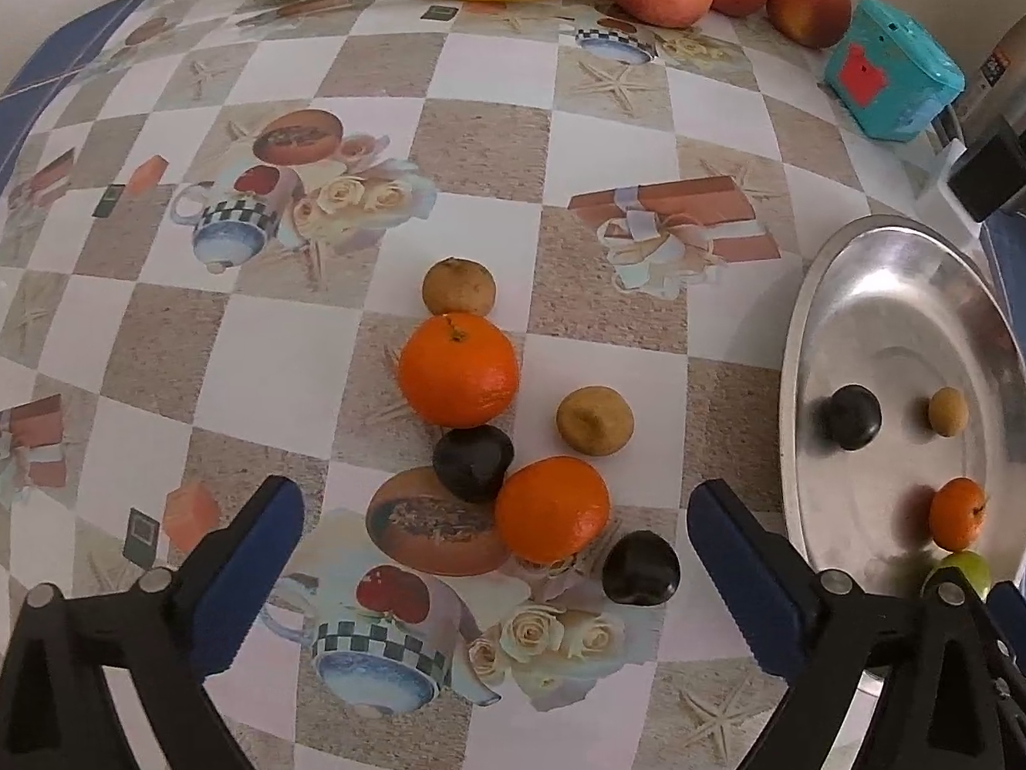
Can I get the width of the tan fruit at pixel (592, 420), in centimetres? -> roughly 2.5 centimetres
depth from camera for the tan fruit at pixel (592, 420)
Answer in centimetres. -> 15.3 centimetres.
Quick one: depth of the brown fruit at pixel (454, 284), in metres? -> About 0.168 metres from the camera.
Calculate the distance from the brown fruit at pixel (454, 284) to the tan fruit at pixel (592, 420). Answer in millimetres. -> I get 67 millimetres.
